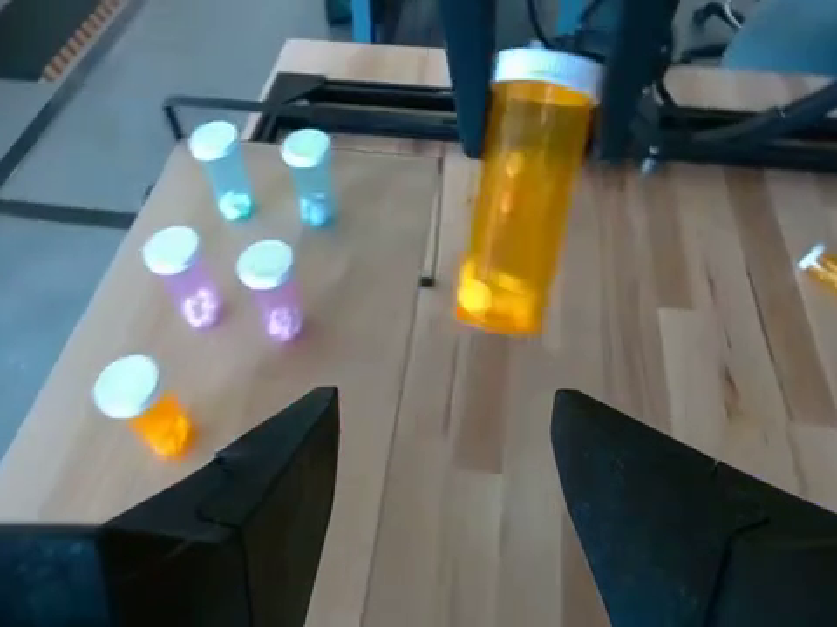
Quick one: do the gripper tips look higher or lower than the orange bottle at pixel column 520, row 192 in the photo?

lower

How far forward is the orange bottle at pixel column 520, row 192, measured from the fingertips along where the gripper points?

3 cm

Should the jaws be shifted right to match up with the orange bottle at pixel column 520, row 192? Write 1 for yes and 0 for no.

1

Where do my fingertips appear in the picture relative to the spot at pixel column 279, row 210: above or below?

below

